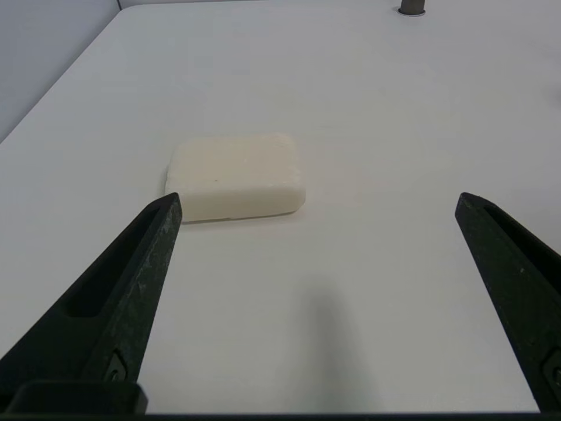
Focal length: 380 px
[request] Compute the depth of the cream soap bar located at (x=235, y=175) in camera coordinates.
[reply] It's roughly 23.0 centimeters from the lens.
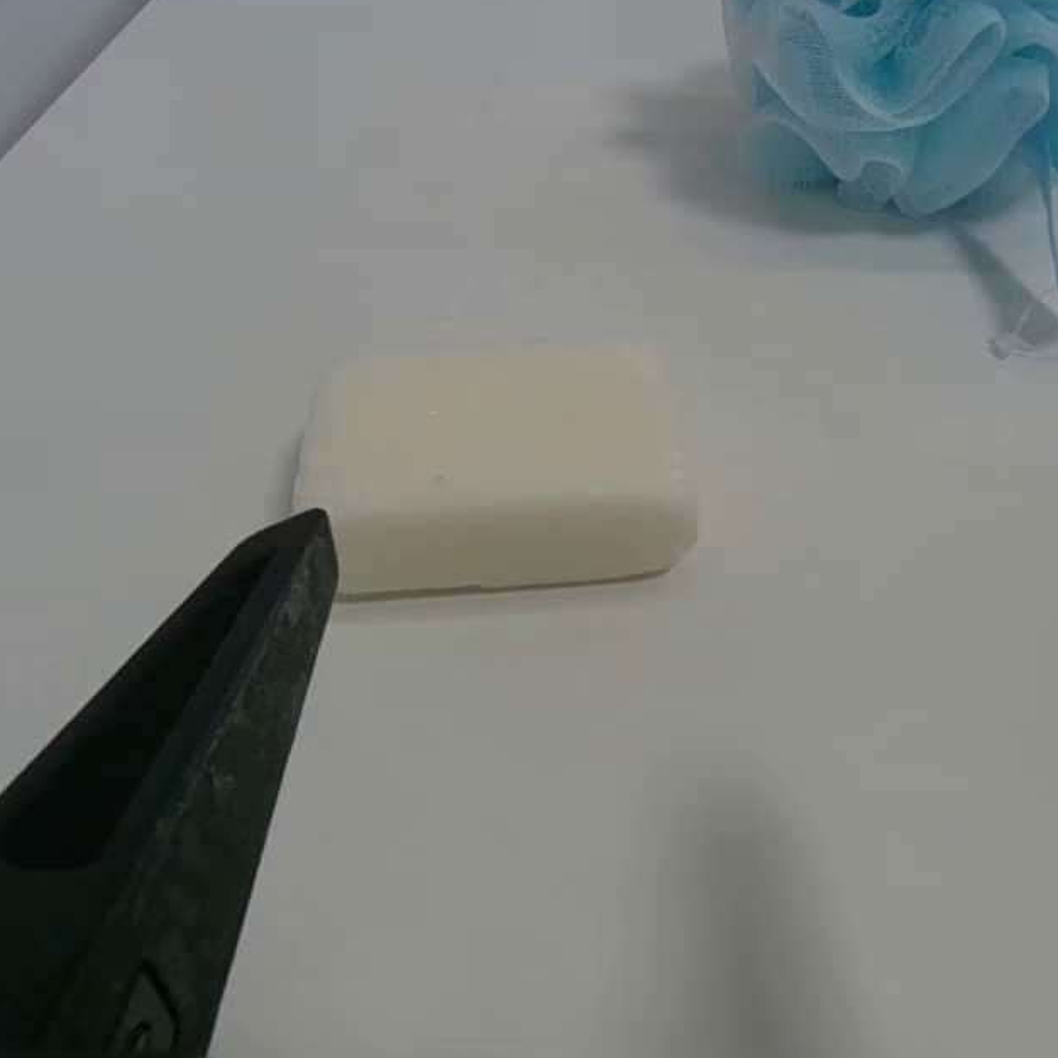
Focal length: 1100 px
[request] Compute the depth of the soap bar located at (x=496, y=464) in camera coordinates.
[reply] It's roughly 23.0 centimeters from the lens.
